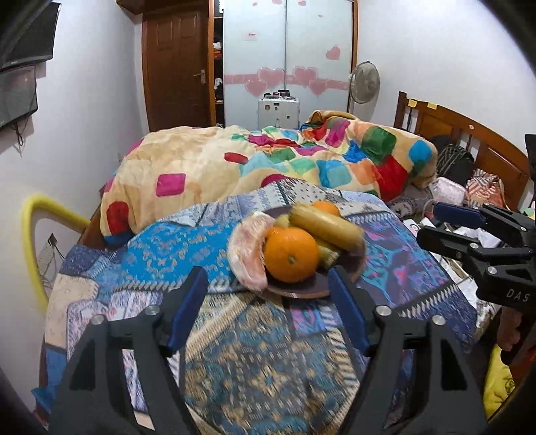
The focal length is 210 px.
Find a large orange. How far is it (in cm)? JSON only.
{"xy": [291, 251], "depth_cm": 22.6}
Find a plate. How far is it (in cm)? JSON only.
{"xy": [313, 287], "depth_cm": 24.0}
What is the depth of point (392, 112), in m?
1.422
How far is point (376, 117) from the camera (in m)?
1.653
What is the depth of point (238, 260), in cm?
24.0
